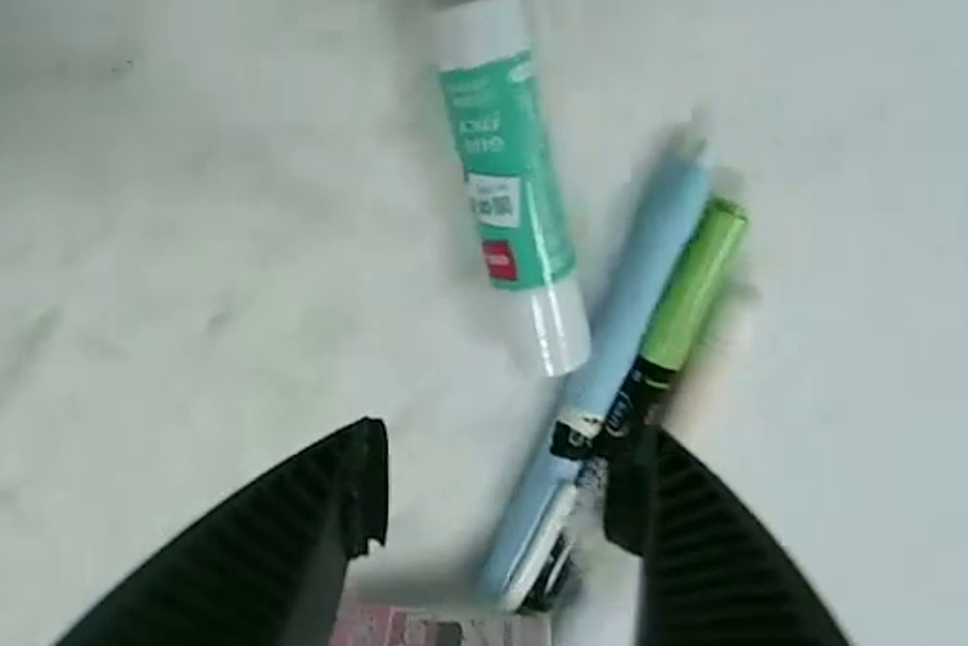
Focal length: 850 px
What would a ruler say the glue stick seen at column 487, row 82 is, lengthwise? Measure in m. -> approximately 0.09 meters
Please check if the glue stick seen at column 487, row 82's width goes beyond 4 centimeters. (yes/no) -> no
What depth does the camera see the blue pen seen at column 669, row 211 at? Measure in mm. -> approximately 197 millimeters
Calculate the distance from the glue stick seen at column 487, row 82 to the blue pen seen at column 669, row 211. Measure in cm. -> approximately 5 centimeters
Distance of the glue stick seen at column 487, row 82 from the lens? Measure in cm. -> approximately 17 centimeters
